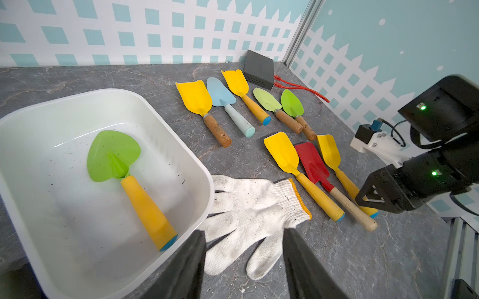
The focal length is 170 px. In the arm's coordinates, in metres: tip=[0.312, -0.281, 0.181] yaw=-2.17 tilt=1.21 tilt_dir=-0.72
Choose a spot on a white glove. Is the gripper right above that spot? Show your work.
White glove: at (263, 208)
Spot straight below the gripper: (204, 274)
Error right in the picture ≈ 0.088 m
Error up in the picture ≈ 0.089 m
Picture right, in the arm's axes = (cos(yaw), sin(yaw)) = (cos(-2.17), sin(-2.17)) = (-0.564, -0.826)
Picture up, in the arm's axes = (-sin(yaw), cos(yaw)) = (0.826, -0.564)
Move = error right × picture right + error up × picture up = 0.088 × (-0.564, -0.826) + 0.089 × (0.826, -0.564) = (0.024, -0.123) m
Target = tip + move = (0.312, -0.281) + (0.024, -0.123) = (0.336, -0.404) m
Distance to move = √(0.024² + (-0.123)²) = 0.125 m
Lined up (within 0.02 m)? 0.125 ≥ 0.02, so no
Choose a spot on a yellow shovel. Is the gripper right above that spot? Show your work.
Yellow shovel: at (280, 146)
Spot straight below the gripper: (204, 274)
Error right in the picture ≈ 0.138 m
Error up in the picture ≈ 0.222 m
Picture right, in the arm's axes = (cos(yaw), sin(yaw)) = (cos(-2.17), sin(-2.17)) = (-0.564, -0.826)
Picture up, in the arm's axes = (-sin(yaw), cos(yaw)) = (0.826, -0.564)
Move = error right × picture right + error up × picture up = 0.138 × (-0.564, -0.826) + 0.222 × (0.826, -0.564) = (0.106, -0.239) m
Target = tip + move = (0.312, -0.281) + (0.106, -0.239) = (0.418, -0.520) m
Distance to move = √(0.106² + (-0.239)²) = 0.261 m
Lined up (within 0.02 m)? 0.261 ≥ 0.02, so no
